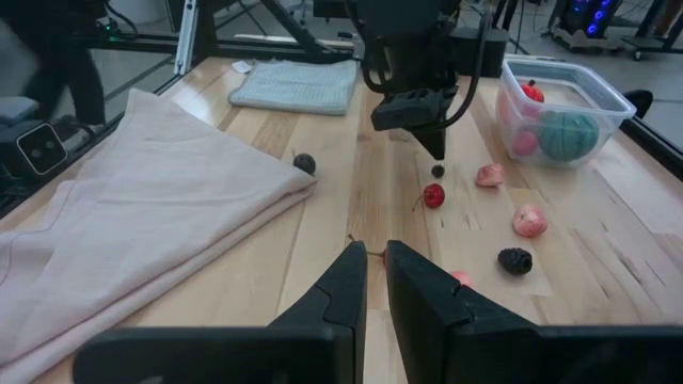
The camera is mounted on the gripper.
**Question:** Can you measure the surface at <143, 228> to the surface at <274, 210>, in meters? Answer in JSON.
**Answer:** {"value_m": 0.115}

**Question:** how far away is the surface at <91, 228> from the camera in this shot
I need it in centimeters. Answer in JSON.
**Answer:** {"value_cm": 29.6}

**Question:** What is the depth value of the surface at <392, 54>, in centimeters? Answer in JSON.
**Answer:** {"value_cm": 29.7}

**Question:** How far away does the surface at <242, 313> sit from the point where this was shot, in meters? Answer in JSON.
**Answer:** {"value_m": 0.250}

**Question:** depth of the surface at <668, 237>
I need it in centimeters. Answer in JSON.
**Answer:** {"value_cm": 33.7}

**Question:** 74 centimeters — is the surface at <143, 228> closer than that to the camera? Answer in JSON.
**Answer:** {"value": true}

